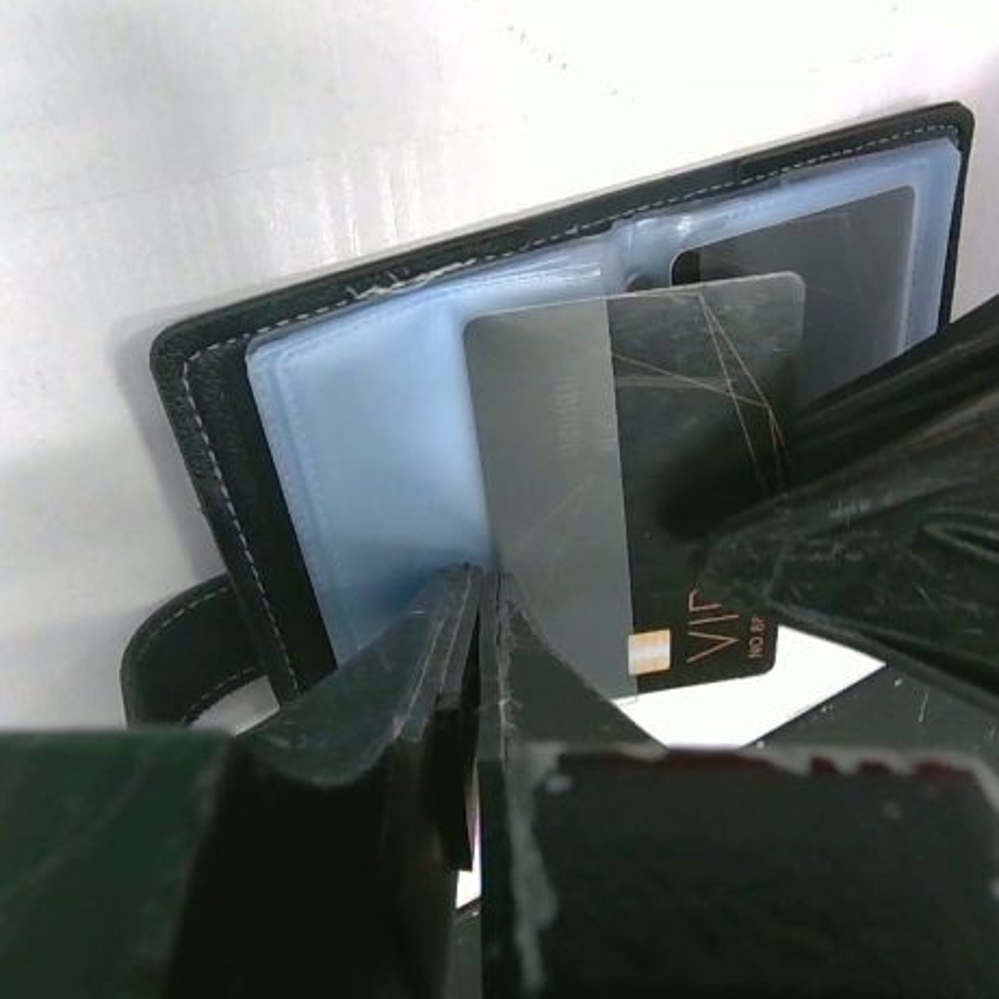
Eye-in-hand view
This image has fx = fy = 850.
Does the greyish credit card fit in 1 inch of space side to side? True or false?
false

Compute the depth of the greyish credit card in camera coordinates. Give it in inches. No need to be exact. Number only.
6

